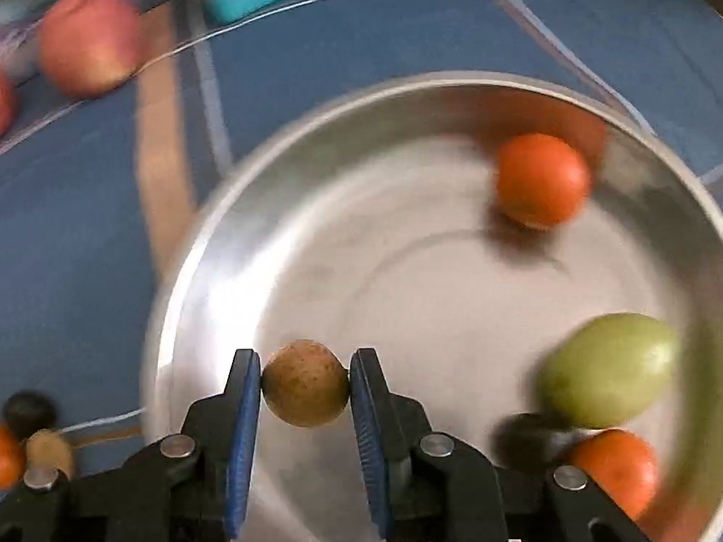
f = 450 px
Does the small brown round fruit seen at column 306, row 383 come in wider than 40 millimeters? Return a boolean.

false

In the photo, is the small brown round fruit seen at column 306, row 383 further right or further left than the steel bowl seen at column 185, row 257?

right

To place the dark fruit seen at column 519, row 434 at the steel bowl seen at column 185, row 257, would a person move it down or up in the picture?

up

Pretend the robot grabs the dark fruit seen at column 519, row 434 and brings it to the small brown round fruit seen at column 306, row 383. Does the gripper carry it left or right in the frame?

left

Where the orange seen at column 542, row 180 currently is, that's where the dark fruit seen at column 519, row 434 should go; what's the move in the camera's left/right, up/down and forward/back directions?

right: 16 millimeters, up: 83 millimeters and forward: 20 millimeters

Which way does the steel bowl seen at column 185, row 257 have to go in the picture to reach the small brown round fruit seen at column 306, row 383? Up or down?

down

